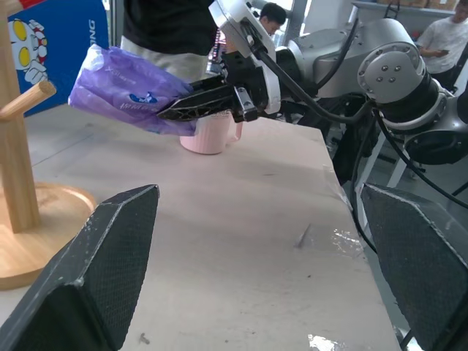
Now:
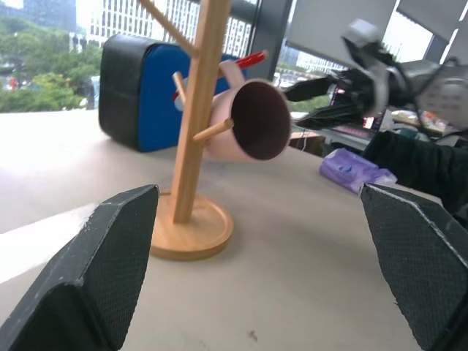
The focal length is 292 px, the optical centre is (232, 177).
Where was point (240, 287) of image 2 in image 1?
hidden
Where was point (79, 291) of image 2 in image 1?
on the gripper
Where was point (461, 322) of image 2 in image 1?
on the gripper
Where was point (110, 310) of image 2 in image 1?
on the gripper
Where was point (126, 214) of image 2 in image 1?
on the gripper
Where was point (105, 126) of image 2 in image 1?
out of view
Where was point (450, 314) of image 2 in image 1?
on the gripper
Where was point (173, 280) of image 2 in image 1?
hidden
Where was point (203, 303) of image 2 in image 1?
hidden
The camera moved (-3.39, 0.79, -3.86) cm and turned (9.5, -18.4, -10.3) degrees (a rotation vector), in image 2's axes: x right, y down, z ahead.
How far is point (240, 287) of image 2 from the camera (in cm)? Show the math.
Same point in image 1: hidden, so can't triangulate
Depth by eye ~ 25.5 cm
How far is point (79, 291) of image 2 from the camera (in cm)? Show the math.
Same point in image 1: it moves with the camera, so can't triangulate
Depth by eye ~ 5.6 cm
